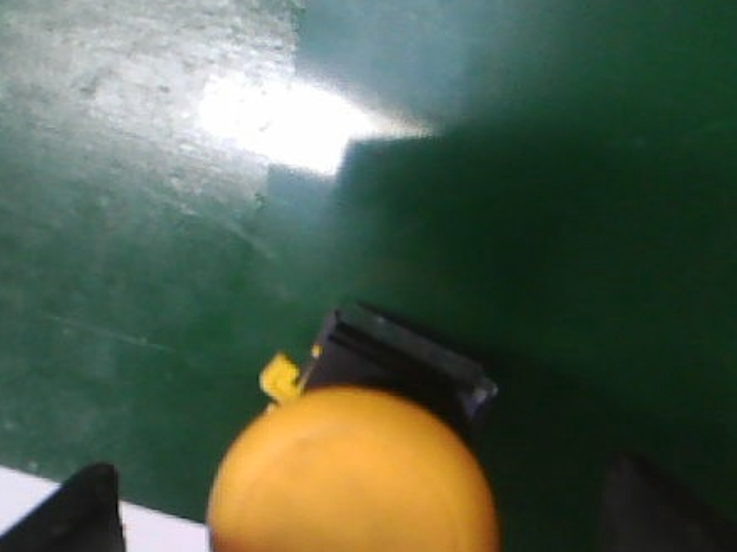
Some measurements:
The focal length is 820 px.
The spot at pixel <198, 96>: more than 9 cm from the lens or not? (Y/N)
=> Y
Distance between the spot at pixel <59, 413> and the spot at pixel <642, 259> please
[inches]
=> The 3D distance between the spot at pixel <59, 413> and the spot at pixel <642, 259> comes to 5.3 in.
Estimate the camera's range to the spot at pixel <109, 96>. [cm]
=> In camera coordinates, the spot at pixel <109, 96> has a depth of 18.1 cm.
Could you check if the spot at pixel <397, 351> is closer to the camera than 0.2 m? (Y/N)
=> Y
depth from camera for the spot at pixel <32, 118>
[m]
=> The range from the camera to the spot at pixel <32, 118> is 0.183 m.
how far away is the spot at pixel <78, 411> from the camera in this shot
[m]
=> The distance from the camera to the spot at pixel <78, 411> is 0.189 m.
